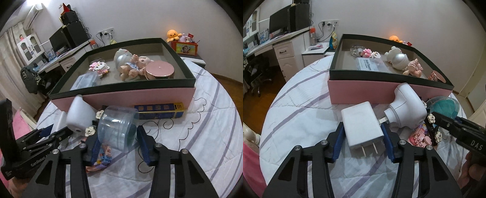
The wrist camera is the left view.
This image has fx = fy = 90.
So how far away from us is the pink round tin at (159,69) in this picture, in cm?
11.8 cm from the camera.
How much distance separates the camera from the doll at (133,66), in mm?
The camera is 174 mm from the doll at (133,66).
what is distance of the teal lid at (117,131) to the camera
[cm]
Roughly 8.8 cm from the viewpoint.
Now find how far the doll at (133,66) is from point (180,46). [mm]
My estimate is 1040 mm.
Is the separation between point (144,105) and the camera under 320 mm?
yes
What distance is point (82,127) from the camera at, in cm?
The depth is 11.8 cm.
